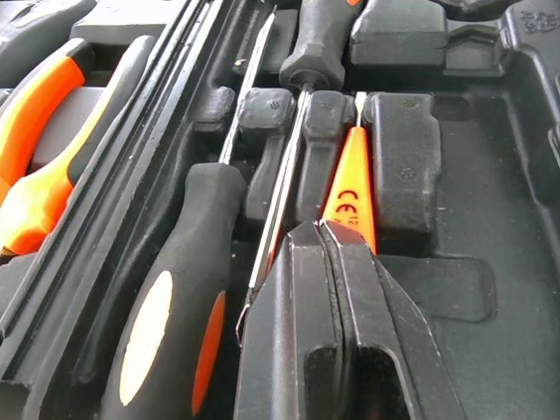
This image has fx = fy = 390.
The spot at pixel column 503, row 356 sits 9.6 cm from the camera.
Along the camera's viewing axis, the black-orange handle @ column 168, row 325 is 9.6 cm out.
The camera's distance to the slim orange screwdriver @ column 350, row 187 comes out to 11.5 cm.
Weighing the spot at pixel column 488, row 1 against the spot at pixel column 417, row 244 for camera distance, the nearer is the spot at pixel column 417, row 244.
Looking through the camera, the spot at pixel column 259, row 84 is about 15.7 cm away.
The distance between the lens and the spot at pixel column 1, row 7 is 20.7 cm.
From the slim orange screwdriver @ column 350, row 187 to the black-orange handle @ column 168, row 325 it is 6.2 cm.
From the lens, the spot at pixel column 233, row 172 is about 12.4 cm away.
